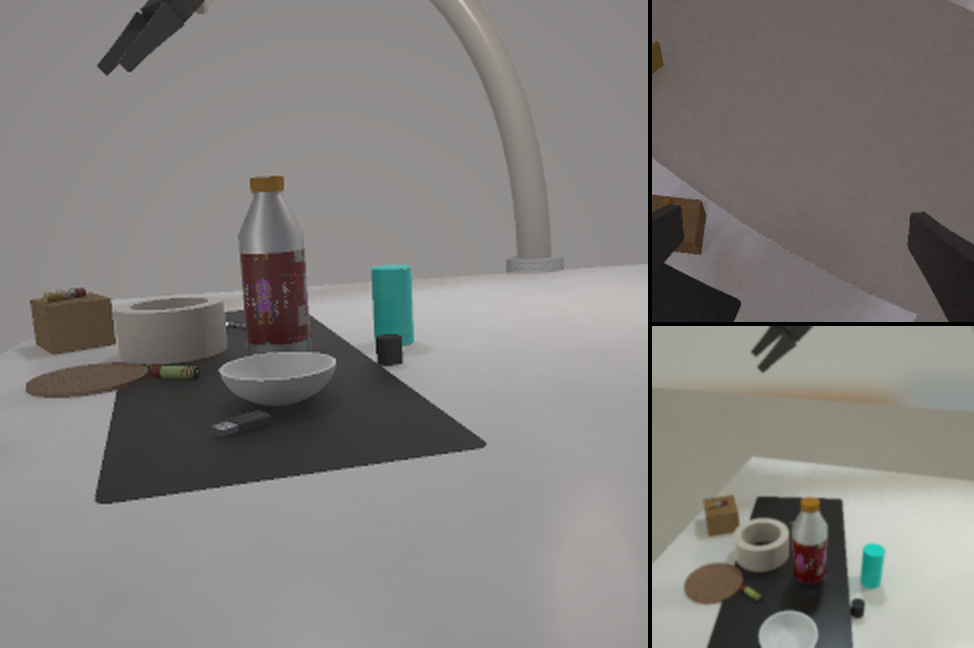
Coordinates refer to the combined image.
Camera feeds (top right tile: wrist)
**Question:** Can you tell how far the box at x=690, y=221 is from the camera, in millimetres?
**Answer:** About 403 millimetres.

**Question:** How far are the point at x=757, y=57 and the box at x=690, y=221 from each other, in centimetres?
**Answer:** My estimate is 200 centimetres.

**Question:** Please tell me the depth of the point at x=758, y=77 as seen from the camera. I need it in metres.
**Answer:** About 2.07 metres from the camera.

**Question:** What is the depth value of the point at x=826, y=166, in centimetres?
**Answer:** It's 170 centimetres away.

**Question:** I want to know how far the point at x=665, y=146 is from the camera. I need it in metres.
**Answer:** Estimated at 1.62 metres.

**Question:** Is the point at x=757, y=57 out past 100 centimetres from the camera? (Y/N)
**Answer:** Y.

